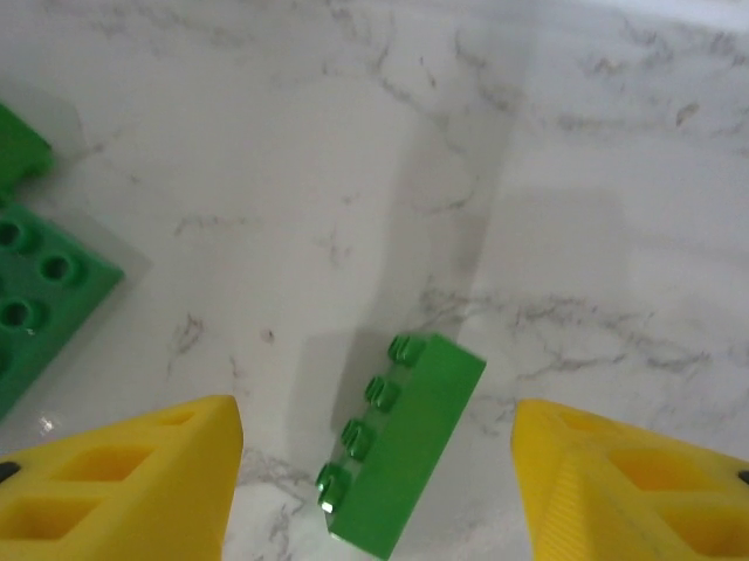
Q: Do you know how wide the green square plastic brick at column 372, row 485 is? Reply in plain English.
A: From the image, the width of the green square plastic brick at column 372, row 485 is estimated at 2.9 cm.
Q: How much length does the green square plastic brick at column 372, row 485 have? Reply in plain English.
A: The estimated length of the green square plastic brick at column 372, row 485 is 6.2 cm.
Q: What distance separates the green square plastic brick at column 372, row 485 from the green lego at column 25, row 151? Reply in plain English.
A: From the green square plastic brick at column 372, row 485 to the green lego at column 25, row 151 it is 14.3 cm.
